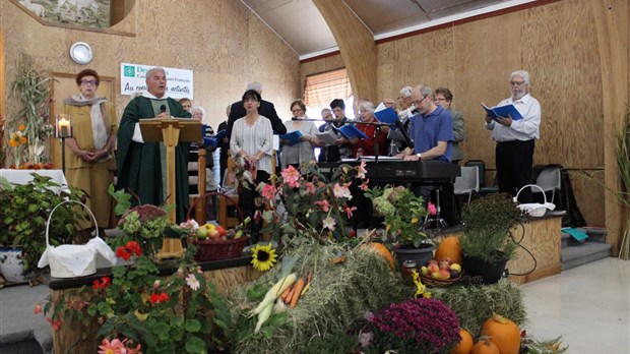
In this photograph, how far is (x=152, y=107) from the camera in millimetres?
4031

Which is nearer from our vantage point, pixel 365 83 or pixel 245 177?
pixel 245 177

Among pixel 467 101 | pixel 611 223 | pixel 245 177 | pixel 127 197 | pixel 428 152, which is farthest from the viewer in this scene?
pixel 467 101

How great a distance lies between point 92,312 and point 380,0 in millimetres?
6593

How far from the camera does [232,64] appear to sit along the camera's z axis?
362 inches

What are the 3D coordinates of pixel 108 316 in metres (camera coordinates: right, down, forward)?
(-0.75, 0.51, 2.10)

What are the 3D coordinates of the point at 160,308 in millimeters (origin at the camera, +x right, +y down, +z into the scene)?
(-580, 493, 2174)

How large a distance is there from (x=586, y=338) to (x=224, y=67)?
7.10 m

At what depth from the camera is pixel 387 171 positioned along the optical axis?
13.8 feet

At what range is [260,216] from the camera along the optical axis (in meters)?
2.95

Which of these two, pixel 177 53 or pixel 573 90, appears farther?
pixel 177 53

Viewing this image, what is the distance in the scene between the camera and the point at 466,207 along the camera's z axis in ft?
10.4

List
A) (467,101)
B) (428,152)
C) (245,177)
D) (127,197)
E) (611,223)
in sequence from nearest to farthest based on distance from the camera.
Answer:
(127,197) → (245,177) → (428,152) → (611,223) → (467,101)

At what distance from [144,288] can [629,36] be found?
204 inches

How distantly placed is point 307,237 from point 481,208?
960 mm

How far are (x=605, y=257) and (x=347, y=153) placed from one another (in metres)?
2.72

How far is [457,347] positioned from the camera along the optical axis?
253 centimetres

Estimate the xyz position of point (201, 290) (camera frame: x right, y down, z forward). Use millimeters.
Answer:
(-446, 446, 2283)

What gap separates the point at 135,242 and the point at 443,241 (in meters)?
1.61

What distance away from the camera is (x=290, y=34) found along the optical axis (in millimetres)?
9648

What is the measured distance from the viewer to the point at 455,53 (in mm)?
7445

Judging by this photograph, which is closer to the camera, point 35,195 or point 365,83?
point 35,195

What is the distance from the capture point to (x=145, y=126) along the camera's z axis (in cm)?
285
